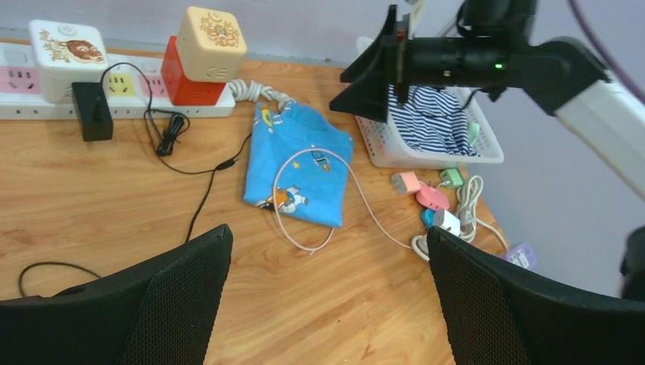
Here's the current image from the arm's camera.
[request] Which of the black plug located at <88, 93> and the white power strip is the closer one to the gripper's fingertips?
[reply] the black plug
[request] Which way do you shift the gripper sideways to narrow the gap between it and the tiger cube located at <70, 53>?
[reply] left
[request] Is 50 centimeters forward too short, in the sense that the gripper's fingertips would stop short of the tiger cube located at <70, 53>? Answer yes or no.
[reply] no
